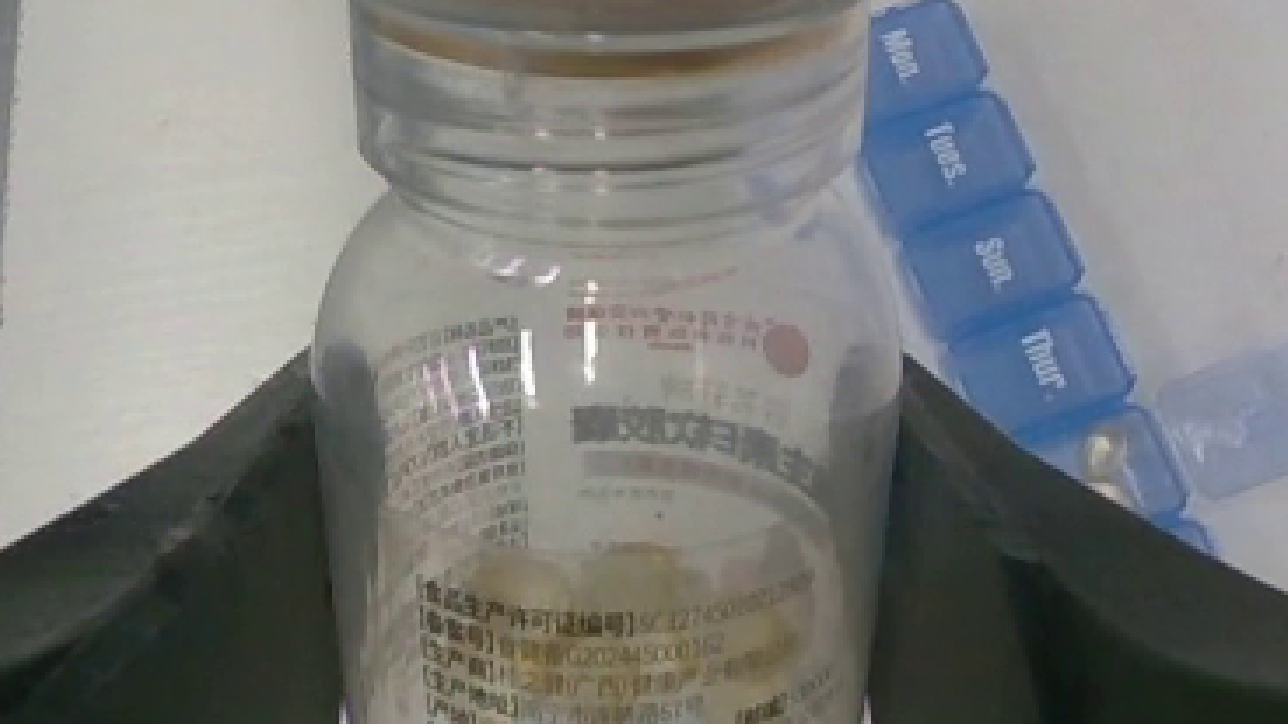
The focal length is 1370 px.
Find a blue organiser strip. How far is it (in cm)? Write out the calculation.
Pixel: (988, 253)
Edges: (938, 334), (1083, 265)
Apparent size = sqrt((1083 - 938)^2 + (334 - 265)^2) = 161 px
Actual size: about 3.9 cm
Distance from the camera = focal length * actual size / apparent size = 1370 * 3.9 / 161 = 33.2 cm
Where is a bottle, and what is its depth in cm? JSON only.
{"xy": [607, 330], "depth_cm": 9.7}
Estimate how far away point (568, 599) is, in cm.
10.1
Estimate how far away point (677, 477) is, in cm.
9.9
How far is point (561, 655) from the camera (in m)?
0.103
